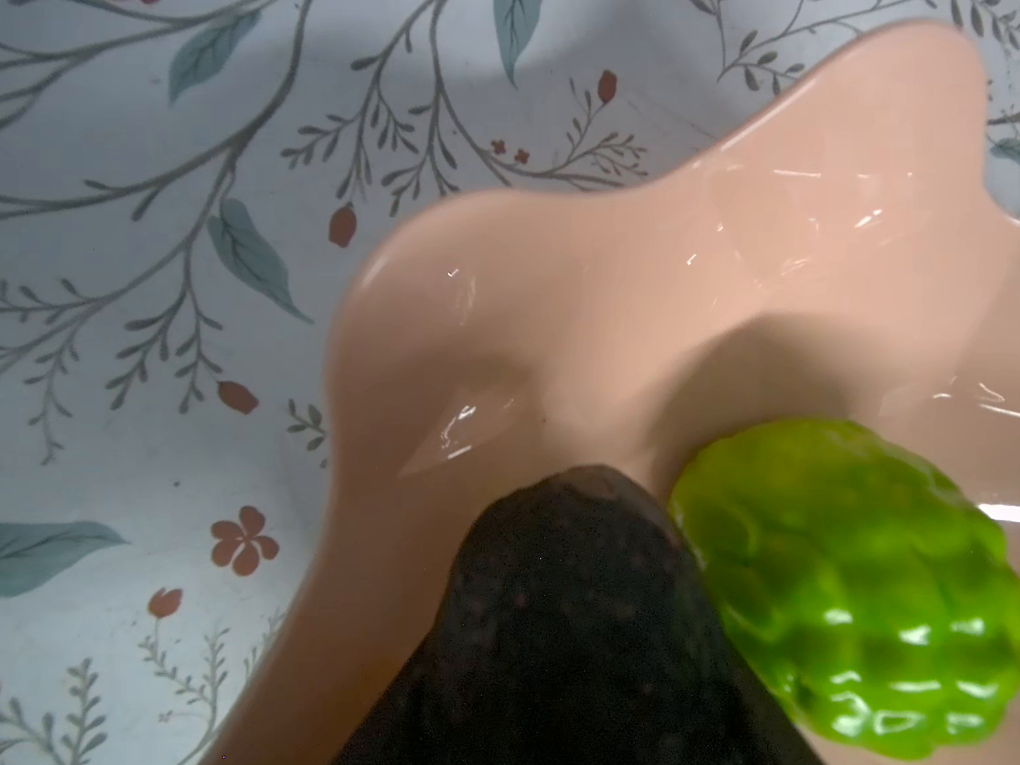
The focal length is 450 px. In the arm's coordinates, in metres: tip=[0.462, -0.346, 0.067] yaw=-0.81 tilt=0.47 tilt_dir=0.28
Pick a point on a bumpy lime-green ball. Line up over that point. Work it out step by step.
Bumpy lime-green ball: pixel (866, 589)
Where the gripper would land: (533, 563)
Offset right in the picture ~ 0.056 m
Offset up in the picture ~ 0.016 m (measured parallel to the ground, though from here the point appears below the landing spot)
Picture right, in the arm's axes = (cos(yaw), sin(yaw)) = (cos(-0.81), sin(-0.81)) = (0.689, -0.724)
Picture up, in the arm's axes = (-sin(yaw), cos(yaw)) = (0.724, 0.689)
Move = offset right * picture right + offset up * picture up = 0.056 * (0.689, -0.724) + 0.016 * (0.724, 0.689) = (0.050, -0.030) m
Goal = tip + move = (0.462, -0.346) + (0.050, -0.030) = (0.512, -0.376) m
Distance to move = sqrt(0.050**2 + (-0.030)**2) = 0.058 m
Lined up before moving (within 0.02 m)? 0.058 >= 0.02, so no
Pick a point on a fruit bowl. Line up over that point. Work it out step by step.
Fruit bowl: pixel (822, 276)
Where the gripper would land: (533, 563)
Offset right in the picture ~ 0.065 m
Offset up in the picture ~ 0.077 m
Picture right, in the arm's axes = (cos(yaw), sin(yaw)) = (cos(-0.81), sin(-0.81)) = (0.689, -0.724)
Picture up, in the arm's axes = (-sin(yaw), cos(yaw)) = (0.724, 0.689)
Move = offset right * picture right + offset up * picture up = 0.065 * (0.689, -0.724) + 0.077 * (0.724, 0.689) = (0.101, 0.006) m
Goal = tip + move = (0.462, -0.346) + (0.101, 0.006) = (0.563, -0.340) m
Distance to move = sqrt(0.101**2 + 0.006**2) = 0.101 m
Lined up before moving (within 0.02 m)? 0.101 >= 0.02, so no
